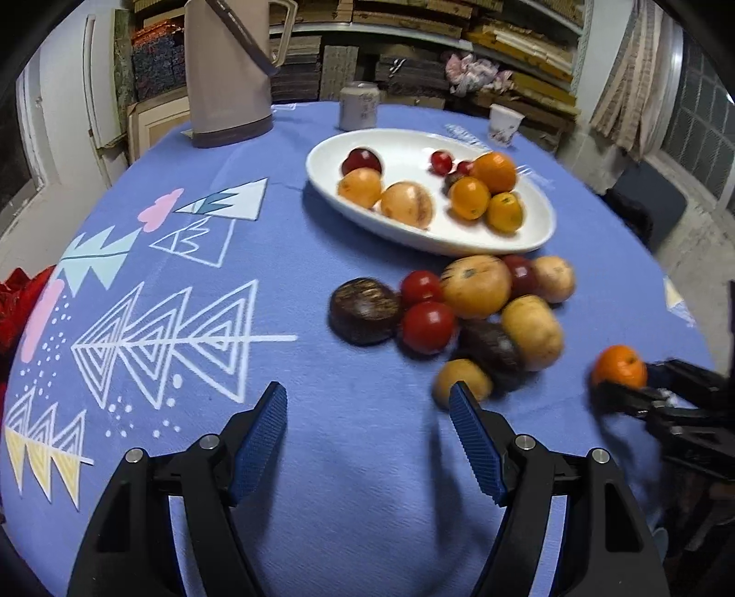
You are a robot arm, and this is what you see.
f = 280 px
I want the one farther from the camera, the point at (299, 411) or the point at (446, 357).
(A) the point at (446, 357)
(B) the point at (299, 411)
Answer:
(A) the point at (446, 357)
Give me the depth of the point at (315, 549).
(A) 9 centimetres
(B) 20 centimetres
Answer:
(A) 9 centimetres
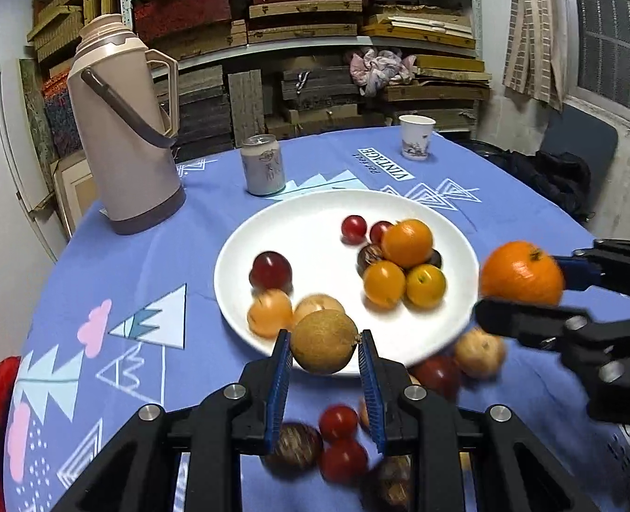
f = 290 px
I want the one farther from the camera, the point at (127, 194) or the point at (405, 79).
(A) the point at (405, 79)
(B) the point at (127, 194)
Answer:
(A) the point at (405, 79)
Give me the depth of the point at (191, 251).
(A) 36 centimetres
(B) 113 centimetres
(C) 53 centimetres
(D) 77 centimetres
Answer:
(A) 36 centimetres
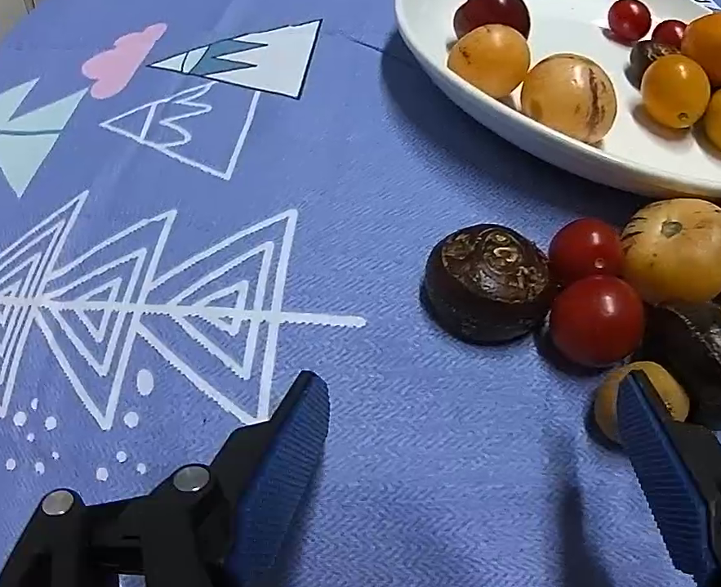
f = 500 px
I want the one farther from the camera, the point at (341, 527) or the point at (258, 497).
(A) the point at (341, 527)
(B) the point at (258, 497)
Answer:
(A) the point at (341, 527)
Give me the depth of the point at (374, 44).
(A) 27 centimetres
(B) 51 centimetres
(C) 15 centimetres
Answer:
(A) 27 centimetres
